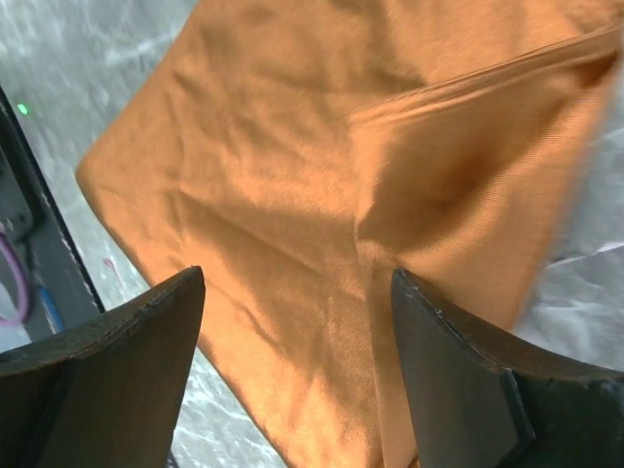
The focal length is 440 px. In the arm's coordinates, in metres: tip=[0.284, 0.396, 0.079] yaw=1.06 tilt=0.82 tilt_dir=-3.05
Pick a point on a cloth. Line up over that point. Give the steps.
Cloth: at (348, 103)
Spot straight below the gripper: (368, 240)
Gap right in the image ≈ -0.010 m
Gap up in the image ≈ 0.060 m
Image right, in the arm's axes = (cos(yaw), sin(yaw)) = (cos(1.06), sin(1.06)) = (0.489, 0.872)
Image up, in the arm's axes = (-sin(yaw), cos(yaw)) = (-0.872, 0.489)
Move = gap right * image right + gap up * image up = -0.010 * (0.489, 0.872) + 0.060 * (-0.872, 0.489) = (-0.057, 0.021) m
New position = tip + move = (0.284, 0.396) + (-0.057, 0.021) = (0.227, 0.417) m
Length of the move = sqrt((-0.057)^2 + 0.021^2) = 0.061 m
Already lined up (within 0.02 m)? 0.061 >= 0.02, so no
